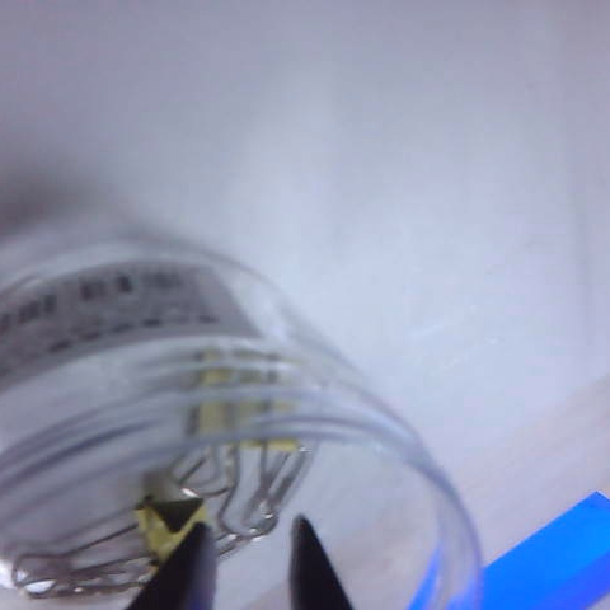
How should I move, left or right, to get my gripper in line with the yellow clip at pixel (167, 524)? left
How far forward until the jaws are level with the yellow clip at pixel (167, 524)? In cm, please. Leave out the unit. 2.7
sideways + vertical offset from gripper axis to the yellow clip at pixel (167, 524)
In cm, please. 2.4 left, then 2.9 down
